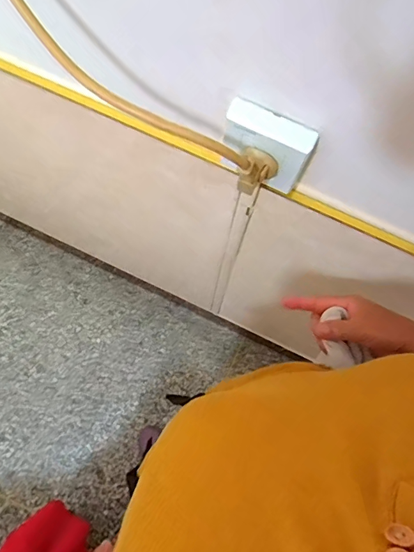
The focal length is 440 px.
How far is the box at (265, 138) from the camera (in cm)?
43.5
